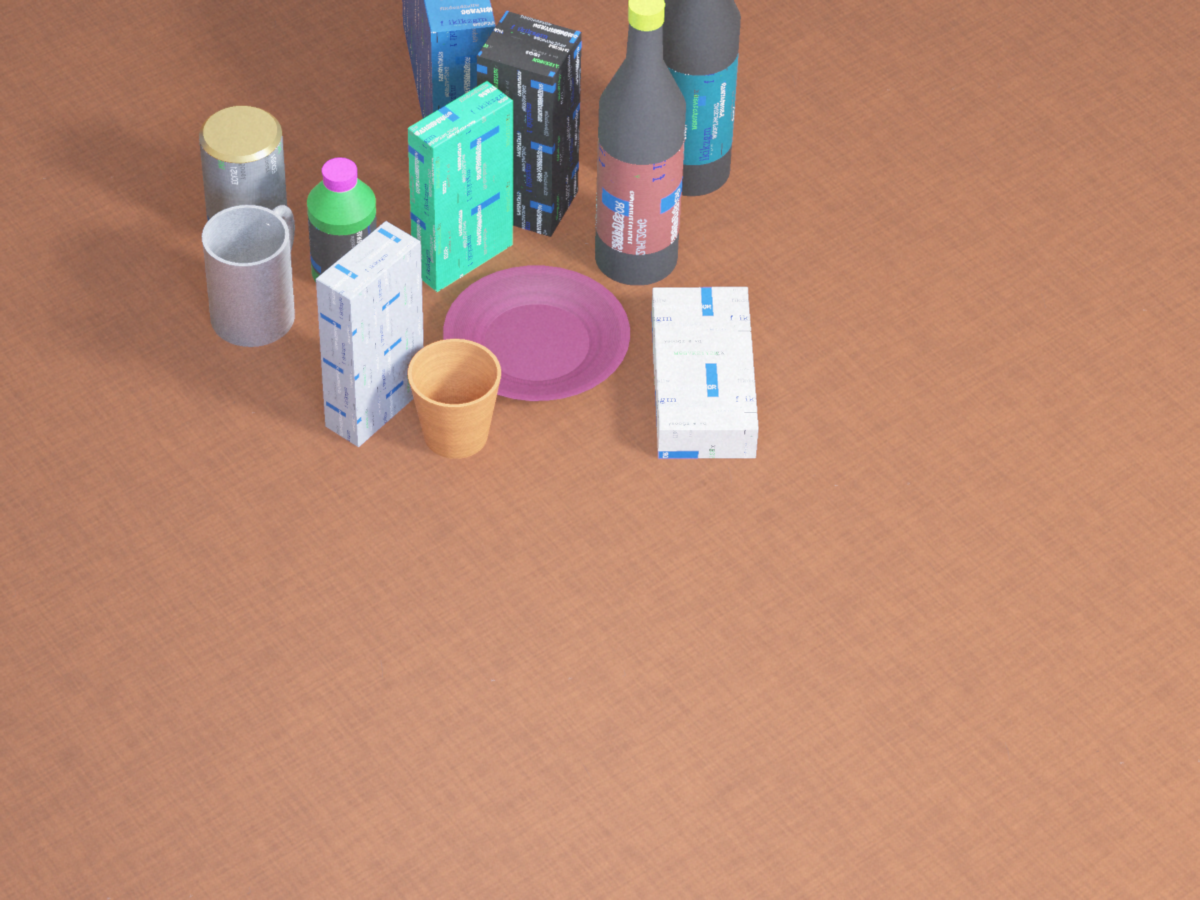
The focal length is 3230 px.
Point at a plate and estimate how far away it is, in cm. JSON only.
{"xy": [543, 330], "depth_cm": 288.3}
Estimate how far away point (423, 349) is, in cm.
276.1
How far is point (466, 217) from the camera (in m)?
2.880
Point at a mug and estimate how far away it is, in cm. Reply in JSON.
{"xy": [250, 273], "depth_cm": 279.9}
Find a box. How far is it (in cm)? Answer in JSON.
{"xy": [370, 332], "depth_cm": 270.8}
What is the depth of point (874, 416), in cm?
282.8
